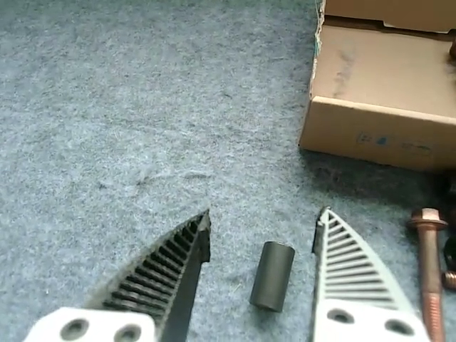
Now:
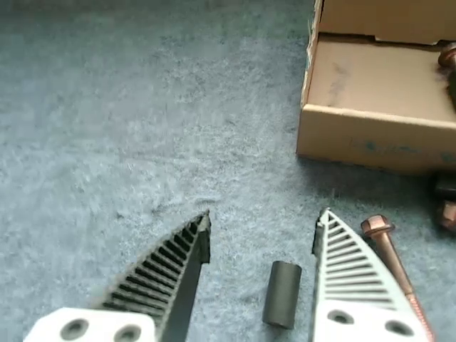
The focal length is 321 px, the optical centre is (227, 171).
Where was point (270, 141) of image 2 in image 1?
[268, 117]
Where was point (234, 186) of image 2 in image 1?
[228, 161]
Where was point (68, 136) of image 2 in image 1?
[50, 98]
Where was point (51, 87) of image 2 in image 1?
[35, 46]
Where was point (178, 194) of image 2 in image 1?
[167, 167]
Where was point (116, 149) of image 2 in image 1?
[102, 115]
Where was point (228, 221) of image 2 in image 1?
[219, 197]
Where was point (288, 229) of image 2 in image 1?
[282, 209]
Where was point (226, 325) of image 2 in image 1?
[211, 305]
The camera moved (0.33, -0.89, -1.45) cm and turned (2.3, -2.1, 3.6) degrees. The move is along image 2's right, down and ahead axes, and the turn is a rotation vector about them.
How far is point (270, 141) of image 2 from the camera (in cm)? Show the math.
Match in image 1: (268, 117)
Lens distortion: small
With the camera's turn undone = (268, 117) rotated by (-2.3, 2.1, -3.6) degrees = (277, 127)
Disparity in y = 127 - 141 = -14 px
Pixels from centre = 127 - 171 = -44 px
Depth = (focal length · move down - pixels from centre · move ahead) / disparity = (321 · (-0.89) - (-44) · (-1.45)) / (-14) = (-285.69 - 63.8) / (-14) = -349.49 / (-14) = 25.0 cm
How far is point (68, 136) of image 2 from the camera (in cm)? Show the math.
Match in image 1: (50, 98)
Lens distortion: small
With the camera's turn undone = (50, 98) rotated by (-2.3, 2.1, -3.6) degrees = (63, 123)
Disparity in y = 123 - 136 = -13 px
Pixels from centre = 123 - 171 = -48 px
Depth = (focal length · move down - pixels from centre · move ahead) / disparity = (321 · (-0.89) - (-48) · (-1.45)) / (-13) = (-285.69 - 69.6) / (-13) = -355.29 / (-13) = 27.3 cm
